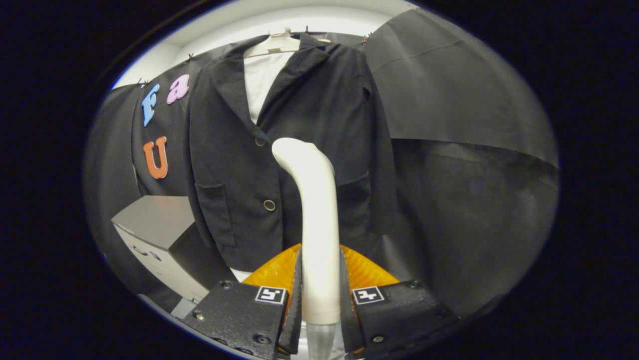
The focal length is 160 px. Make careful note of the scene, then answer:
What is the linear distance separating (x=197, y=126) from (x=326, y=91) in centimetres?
26.6

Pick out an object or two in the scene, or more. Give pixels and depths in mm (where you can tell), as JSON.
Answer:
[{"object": "white garment", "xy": [262, 82], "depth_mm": 233}, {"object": "patch pocket", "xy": [214, 212], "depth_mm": 266}, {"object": "dark blazer", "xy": [309, 125], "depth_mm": 263}, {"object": "pale hanger", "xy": [273, 45]}, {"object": "garment steamer", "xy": [314, 200], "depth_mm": 134}, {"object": "button", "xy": [269, 205], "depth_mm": 274}]

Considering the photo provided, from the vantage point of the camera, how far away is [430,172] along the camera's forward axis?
1.407 ft

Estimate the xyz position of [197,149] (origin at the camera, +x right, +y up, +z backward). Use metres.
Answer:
(-0.248, 0.076, -0.236)

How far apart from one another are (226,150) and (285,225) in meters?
0.193

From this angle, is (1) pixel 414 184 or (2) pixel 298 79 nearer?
(2) pixel 298 79

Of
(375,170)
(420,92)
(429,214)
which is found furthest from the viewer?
(429,214)

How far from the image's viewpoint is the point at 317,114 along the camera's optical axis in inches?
10.30

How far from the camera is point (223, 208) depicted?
26.6cm

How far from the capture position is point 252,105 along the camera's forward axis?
238 mm

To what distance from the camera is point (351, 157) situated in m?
0.282

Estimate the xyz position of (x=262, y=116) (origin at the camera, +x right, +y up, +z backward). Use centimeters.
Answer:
(-10.8, 13.2, -24.5)

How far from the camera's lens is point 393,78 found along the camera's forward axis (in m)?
0.462

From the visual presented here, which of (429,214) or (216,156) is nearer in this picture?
(216,156)

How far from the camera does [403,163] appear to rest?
561 mm

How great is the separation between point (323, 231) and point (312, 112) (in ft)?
0.764

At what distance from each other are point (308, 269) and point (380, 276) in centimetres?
5.2

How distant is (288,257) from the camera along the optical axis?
11.3cm
